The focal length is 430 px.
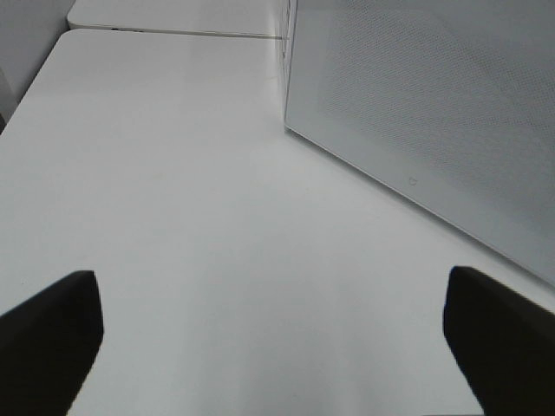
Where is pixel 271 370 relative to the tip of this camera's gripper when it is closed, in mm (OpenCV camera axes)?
(-3, 108, 211)

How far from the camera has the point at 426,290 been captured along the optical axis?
0.382 m

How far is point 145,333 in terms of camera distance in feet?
1.135

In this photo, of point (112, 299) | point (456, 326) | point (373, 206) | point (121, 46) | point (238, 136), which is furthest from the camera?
point (121, 46)

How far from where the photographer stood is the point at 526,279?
395mm

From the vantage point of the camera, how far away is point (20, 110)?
1.727 feet

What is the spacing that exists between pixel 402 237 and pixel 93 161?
33.8cm

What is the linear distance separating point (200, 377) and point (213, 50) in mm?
466

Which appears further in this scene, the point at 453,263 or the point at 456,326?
the point at 453,263

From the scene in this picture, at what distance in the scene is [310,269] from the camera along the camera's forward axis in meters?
0.394

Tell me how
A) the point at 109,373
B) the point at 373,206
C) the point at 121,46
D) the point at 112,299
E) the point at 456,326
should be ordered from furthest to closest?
1. the point at 121,46
2. the point at 373,206
3. the point at 112,299
4. the point at 109,373
5. the point at 456,326

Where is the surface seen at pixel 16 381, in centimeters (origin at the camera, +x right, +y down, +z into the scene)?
(-5.0, 3.7, 8.3)

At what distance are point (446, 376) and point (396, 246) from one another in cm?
12.0

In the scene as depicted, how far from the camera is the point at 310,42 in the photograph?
41.0 cm

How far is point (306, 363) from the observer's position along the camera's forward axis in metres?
0.337

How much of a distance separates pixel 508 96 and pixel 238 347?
28.1 centimetres

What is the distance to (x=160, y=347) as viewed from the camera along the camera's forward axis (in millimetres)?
339

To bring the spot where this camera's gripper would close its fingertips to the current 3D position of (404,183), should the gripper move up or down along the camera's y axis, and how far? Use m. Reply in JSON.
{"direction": "up", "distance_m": 0.038}

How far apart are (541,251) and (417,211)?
4.42 inches

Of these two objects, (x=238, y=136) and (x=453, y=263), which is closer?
(x=453, y=263)

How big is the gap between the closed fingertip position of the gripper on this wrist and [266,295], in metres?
0.261

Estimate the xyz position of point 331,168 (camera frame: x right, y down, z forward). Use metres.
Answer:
(0.062, -0.023, 0.479)

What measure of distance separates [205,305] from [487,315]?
294 mm

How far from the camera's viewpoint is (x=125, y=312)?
0.357 meters

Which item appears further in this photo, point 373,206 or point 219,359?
point 373,206

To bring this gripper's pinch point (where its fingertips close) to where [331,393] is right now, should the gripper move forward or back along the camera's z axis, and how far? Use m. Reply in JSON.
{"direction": "forward", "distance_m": 0.202}

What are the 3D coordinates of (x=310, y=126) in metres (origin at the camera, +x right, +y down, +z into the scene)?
(0.038, -0.070, 0.478)
